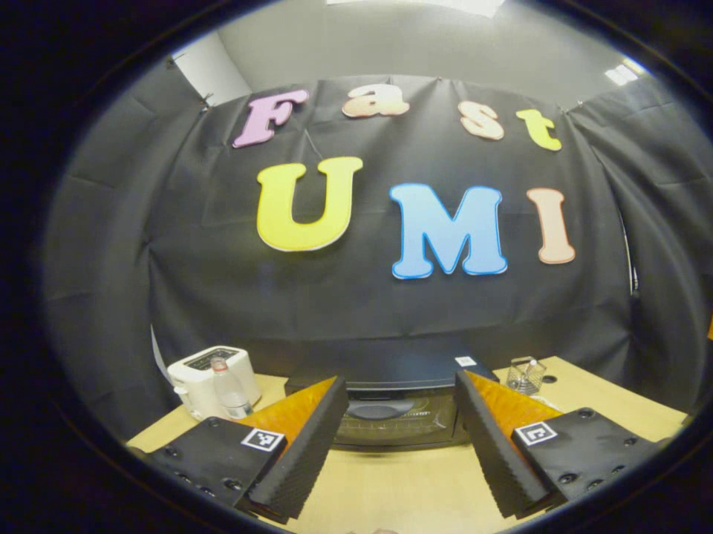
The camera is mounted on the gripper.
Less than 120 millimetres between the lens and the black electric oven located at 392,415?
Nope
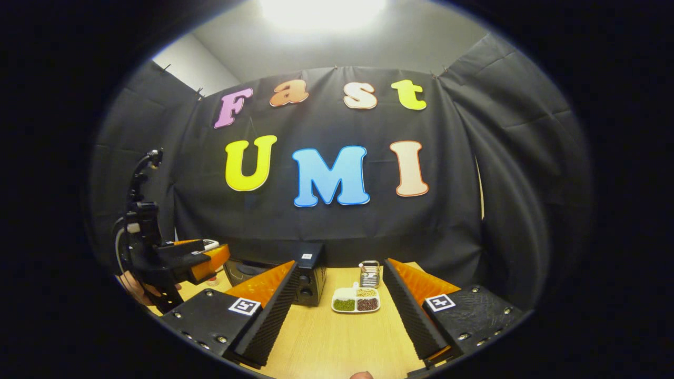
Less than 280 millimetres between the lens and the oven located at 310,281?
Nope
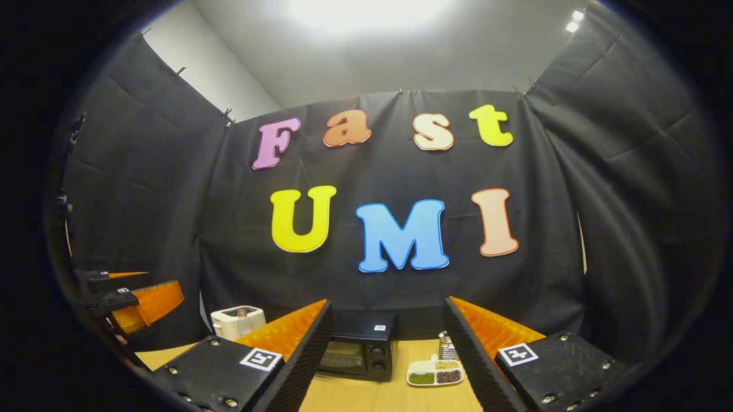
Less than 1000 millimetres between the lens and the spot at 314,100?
Nope
